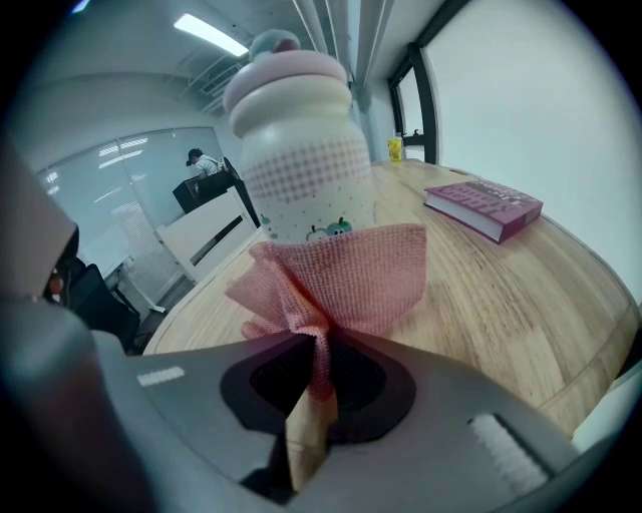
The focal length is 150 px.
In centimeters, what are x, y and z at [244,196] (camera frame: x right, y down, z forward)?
(-74.1, -53.6, 126.8)

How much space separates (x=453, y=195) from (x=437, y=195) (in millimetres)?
29

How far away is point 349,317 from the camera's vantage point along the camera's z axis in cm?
10.5

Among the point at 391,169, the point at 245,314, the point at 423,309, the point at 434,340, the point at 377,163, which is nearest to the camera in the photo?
the point at 434,340

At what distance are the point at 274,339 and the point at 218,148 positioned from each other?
14.405 feet

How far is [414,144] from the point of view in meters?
1.30

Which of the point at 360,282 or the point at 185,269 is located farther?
the point at 185,269

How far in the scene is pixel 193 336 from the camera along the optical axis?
134mm

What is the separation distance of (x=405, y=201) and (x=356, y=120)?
271.1 centimetres

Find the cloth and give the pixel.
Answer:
(336, 277)

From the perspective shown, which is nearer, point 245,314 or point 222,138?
point 245,314

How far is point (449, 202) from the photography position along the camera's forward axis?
19.7 centimetres

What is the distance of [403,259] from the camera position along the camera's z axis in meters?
0.10

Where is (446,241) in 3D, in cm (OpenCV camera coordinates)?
(15.9, -1.6, 16.4)

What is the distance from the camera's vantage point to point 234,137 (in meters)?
2.69

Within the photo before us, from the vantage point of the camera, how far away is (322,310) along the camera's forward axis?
4.07 inches

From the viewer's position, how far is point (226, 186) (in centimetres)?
116.9
